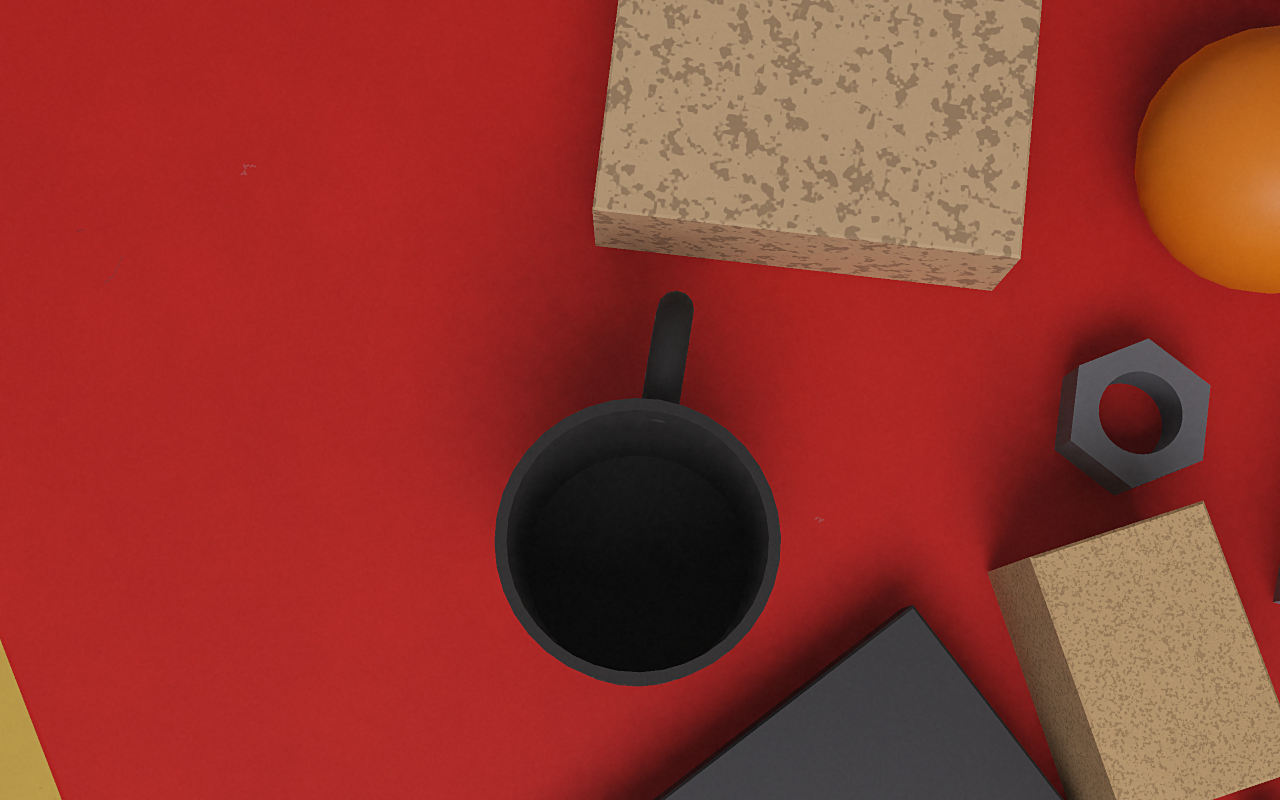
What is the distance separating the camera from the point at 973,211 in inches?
19.89

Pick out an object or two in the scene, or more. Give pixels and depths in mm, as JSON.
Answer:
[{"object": "nut", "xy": [1169, 396], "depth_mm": 526}]

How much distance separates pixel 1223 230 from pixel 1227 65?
0.046 m

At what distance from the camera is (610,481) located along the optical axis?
531 millimetres

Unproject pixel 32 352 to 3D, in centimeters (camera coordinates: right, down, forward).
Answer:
(-18.4, -1.4, 54.1)

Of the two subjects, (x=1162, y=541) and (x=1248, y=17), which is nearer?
(x=1162, y=541)

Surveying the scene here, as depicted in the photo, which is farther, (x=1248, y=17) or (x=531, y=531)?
(x=1248, y=17)

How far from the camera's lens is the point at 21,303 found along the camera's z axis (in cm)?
54.4

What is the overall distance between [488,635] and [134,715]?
4.17 inches

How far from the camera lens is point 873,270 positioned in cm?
53.7

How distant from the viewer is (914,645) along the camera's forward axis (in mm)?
503

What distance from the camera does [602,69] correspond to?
55.6 centimetres

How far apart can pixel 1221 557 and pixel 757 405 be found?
5.57 inches

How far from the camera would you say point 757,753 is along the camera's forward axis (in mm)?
498

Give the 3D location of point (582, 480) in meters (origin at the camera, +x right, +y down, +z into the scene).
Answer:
(-0.017, 0.024, 0.531)

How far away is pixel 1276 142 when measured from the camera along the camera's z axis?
481 mm

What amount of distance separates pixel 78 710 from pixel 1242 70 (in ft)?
1.239

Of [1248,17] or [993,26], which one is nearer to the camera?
[993,26]
